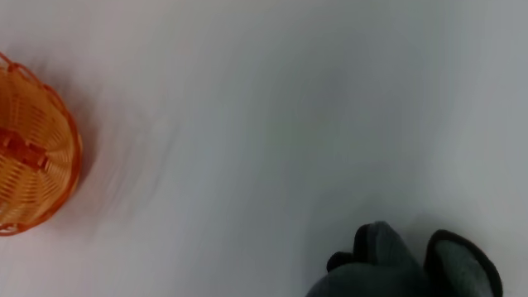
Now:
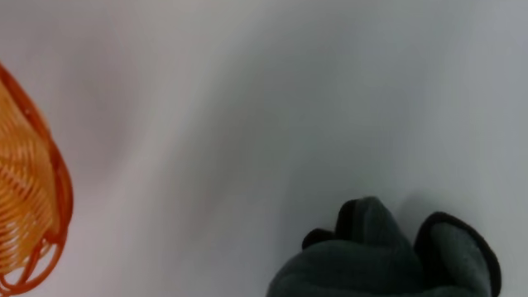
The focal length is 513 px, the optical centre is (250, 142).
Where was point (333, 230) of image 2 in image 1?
[351, 253]
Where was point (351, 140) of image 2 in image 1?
[359, 172]
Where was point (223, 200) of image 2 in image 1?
[253, 233]
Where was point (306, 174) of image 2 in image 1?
[323, 205]
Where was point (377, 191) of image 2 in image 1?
[387, 216]
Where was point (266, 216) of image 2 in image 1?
[291, 244]
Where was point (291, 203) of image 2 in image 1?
[312, 231]
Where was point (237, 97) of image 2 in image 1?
[257, 143]
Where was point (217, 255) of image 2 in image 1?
[251, 281]
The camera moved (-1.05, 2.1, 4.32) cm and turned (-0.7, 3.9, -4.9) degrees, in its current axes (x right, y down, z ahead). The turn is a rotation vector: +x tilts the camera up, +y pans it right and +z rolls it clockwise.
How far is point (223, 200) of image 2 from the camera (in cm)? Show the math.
Match in image 1: (253, 233)
Lens distortion: small
Without the rotation = (253, 233) rotated by (0.7, -3.9, 4.9) degrees = (211, 225)
Shift in y = 225 − 200 = 25 px
Pixels from centre = 225 − 142 = 83 px
Depth = (focal length × move down − pixels from centre × move ahead) / shift = (513 × 2.1 − 83 × 4.32) / 25 = (1077.3 − 358.56) / 25 = 718.74 / 25 = 28.7 cm
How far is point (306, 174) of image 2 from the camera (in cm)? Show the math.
Match in image 1: (323, 205)
Lens distortion: small
Without the rotation = (323, 205) rotated by (0.7, -3.9, 4.9) degrees = (282, 203)
Shift in y = 203 − 174 = 29 px
Pixels from centre = 203 − 142 = 61 px
Depth = (focal length × move down − pixels from centre × move ahead) / shift = (513 × 2.1 − 61 × 4.32) / 29 = (1077.3 − 263.52) / 29 = 813.78 / 29 = 28.1 cm
